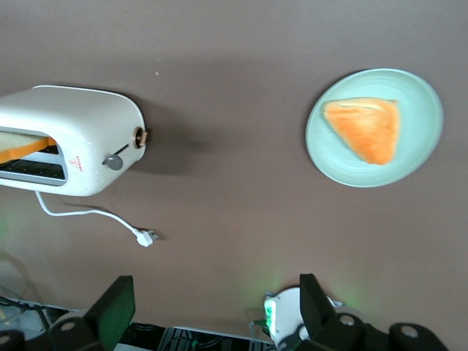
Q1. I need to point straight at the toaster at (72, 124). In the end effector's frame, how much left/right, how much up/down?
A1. 21.6 cm left and 9.4 cm up

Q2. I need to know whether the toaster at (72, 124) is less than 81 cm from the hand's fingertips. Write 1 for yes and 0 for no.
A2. 1

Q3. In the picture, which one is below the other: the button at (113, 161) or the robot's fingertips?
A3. the robot's fingertips

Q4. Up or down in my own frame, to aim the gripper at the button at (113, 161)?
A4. up

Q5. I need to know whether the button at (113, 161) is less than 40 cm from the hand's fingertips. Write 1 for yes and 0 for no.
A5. 1

